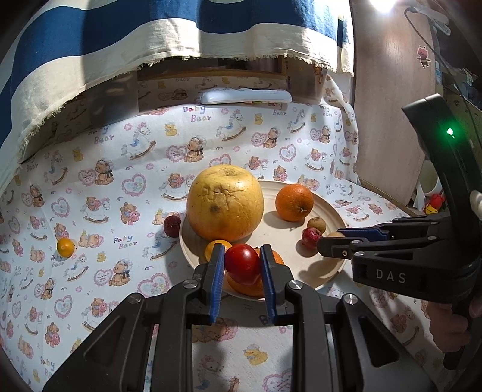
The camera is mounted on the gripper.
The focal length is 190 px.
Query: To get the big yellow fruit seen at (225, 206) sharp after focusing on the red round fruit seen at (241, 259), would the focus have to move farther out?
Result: yes
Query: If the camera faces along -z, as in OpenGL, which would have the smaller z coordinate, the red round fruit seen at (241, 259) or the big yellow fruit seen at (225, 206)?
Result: the big yellow fruit
